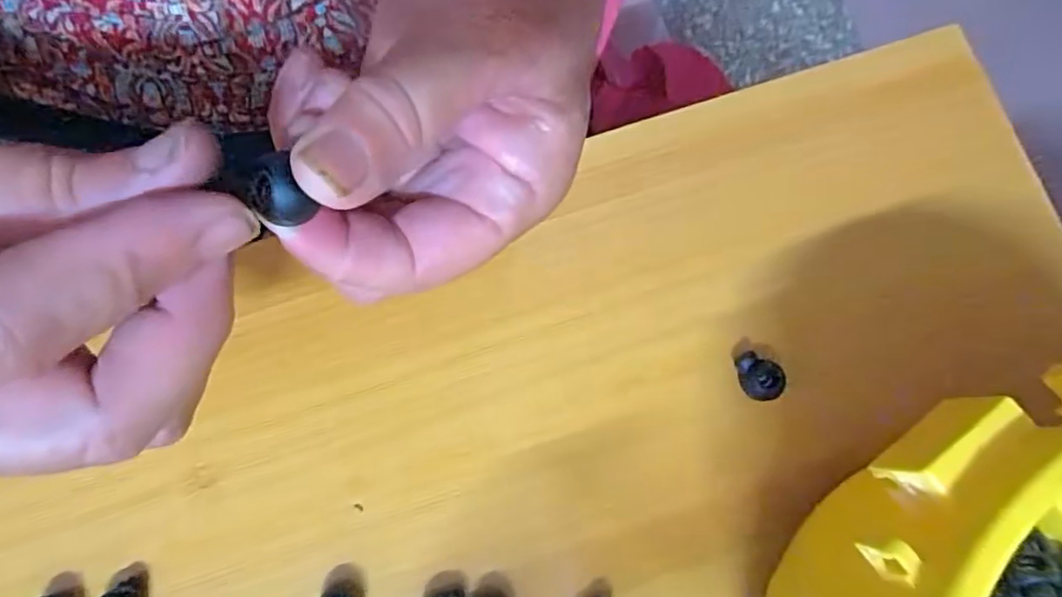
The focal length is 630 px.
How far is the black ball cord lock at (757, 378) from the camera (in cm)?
24.2
